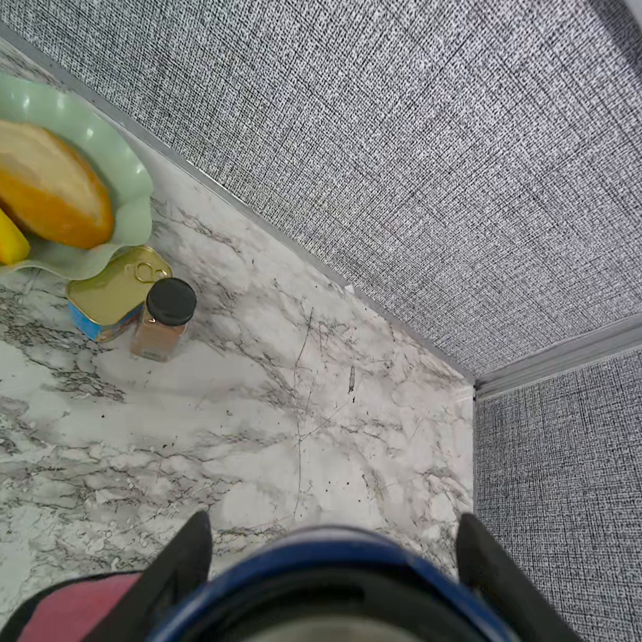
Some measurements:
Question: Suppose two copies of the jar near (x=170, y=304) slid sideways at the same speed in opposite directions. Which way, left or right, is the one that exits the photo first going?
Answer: left

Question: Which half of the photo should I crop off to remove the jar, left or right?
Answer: left

